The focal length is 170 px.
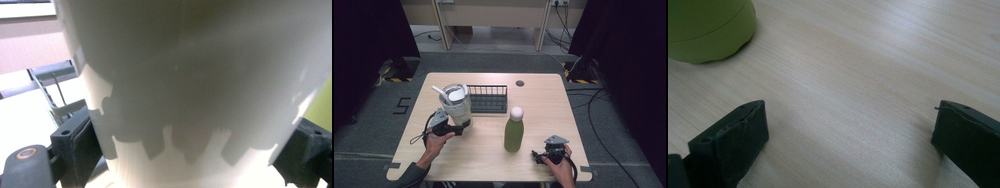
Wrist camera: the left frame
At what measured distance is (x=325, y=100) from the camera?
1.097 feet

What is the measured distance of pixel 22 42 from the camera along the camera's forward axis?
1242mm

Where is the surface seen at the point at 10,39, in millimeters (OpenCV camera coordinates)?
(-1094, -384, 1188)

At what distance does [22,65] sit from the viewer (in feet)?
4.268

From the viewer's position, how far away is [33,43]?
4.231ft

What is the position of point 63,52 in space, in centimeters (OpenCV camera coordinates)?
(-89.6, -35.9, 146.7)

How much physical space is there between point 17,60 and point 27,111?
132.4 cm

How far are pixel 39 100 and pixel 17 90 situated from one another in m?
1.813

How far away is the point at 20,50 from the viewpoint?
4.104 ft

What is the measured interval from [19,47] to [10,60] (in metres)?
0.116

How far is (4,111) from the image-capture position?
30.5 cm

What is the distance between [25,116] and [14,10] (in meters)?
1.312

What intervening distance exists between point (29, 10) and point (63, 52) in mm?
366

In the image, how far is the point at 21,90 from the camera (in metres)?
1.678

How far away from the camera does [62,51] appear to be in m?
1.458

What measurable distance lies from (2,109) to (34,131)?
0.109m

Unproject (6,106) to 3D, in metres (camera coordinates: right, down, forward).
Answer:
(-0.300, 0.024, 0.318)

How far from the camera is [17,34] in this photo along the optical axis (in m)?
1.202
